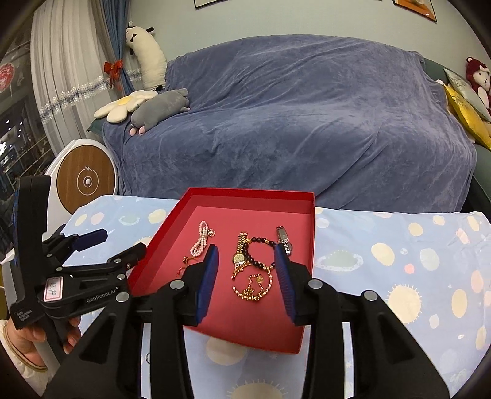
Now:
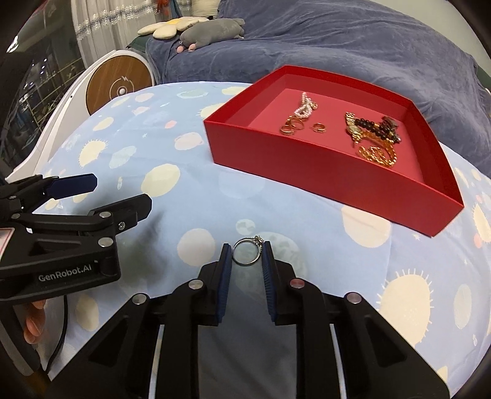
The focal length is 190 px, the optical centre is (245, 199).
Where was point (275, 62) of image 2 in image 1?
[212, 140]
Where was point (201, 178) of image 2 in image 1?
hidden
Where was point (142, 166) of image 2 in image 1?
hidden
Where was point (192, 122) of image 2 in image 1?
hidden
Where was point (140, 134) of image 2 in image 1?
hidden
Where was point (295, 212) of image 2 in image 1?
hidden
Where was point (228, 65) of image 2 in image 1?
[173, 149]
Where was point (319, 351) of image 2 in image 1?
on the gripper
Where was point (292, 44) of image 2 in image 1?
[232, 110]
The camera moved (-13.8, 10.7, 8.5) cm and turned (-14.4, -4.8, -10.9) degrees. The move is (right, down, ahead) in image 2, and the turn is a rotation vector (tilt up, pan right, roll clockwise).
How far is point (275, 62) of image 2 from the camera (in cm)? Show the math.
Same point in image 1: (212, 140)
Lens distortion: too large to triangulate
Depth ~ 64.5 cm
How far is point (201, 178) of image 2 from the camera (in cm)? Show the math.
Same point in image 1: hidden, so can't triangulate
Depth ~ 17.7 cm
